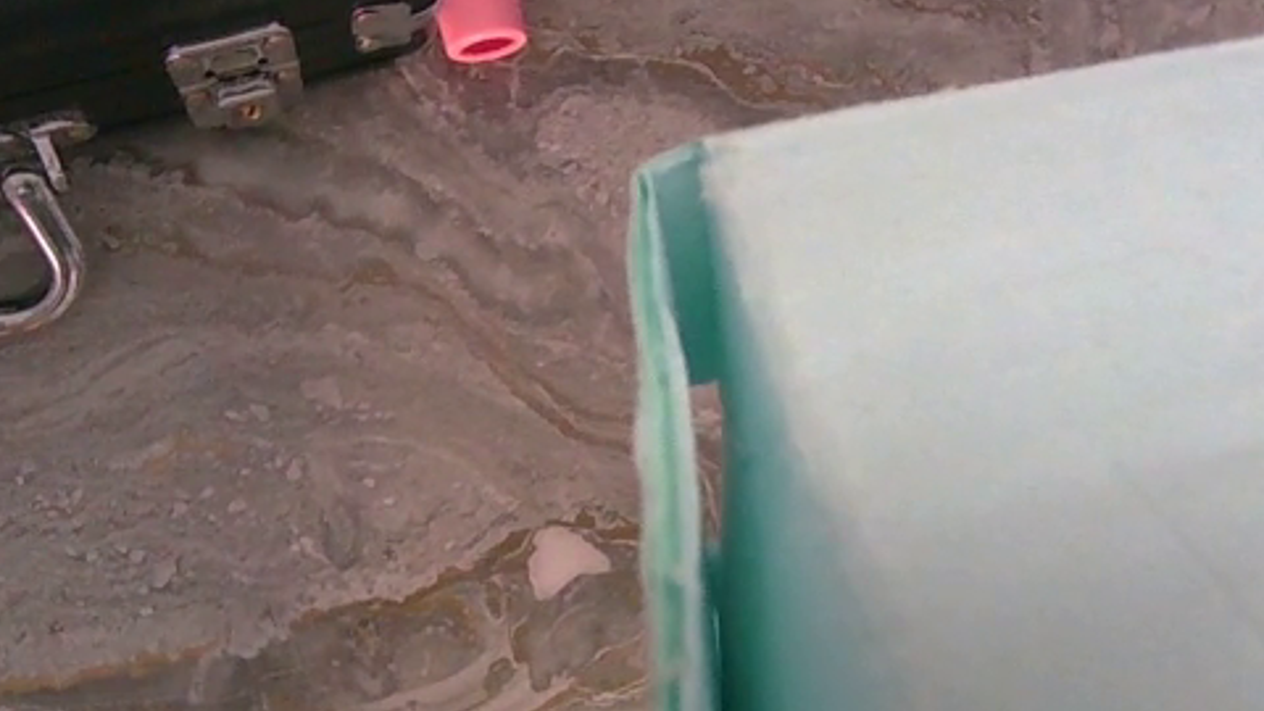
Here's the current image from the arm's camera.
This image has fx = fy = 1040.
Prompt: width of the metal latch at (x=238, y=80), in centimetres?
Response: 2.6 cm

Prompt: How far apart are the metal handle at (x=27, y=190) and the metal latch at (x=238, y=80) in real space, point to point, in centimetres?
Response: 5.1 cm

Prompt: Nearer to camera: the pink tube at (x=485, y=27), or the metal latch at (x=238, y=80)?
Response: the metal latch

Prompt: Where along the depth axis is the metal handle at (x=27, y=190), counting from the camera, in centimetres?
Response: 22.5 cm

